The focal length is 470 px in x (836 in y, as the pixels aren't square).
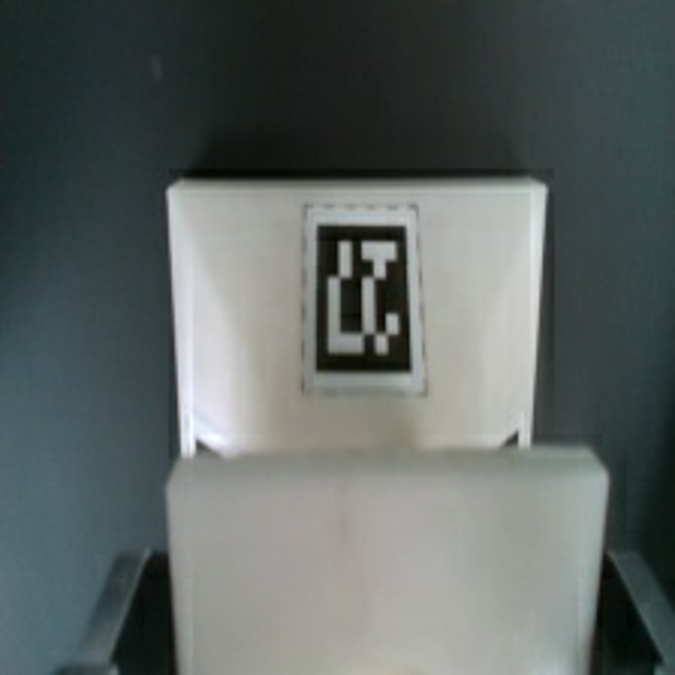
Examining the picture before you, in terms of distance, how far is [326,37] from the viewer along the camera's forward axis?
0.392ft

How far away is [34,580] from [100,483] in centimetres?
2.7

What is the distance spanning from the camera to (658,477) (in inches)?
5.50

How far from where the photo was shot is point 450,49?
0.121 metres

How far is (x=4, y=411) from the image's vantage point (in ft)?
0.430

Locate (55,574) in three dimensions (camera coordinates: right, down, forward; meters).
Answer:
(-0.083, 0.040, 0.139)

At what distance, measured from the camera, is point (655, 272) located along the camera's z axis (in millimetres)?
131

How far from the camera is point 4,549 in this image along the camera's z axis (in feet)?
0.447

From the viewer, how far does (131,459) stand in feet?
0.442

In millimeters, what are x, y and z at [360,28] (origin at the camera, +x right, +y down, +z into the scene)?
(4, -43, 119)

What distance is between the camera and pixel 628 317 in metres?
0.133

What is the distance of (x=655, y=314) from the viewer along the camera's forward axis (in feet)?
0.437

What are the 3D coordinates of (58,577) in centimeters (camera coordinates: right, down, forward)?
(-8.2, 4.0, 13.9)
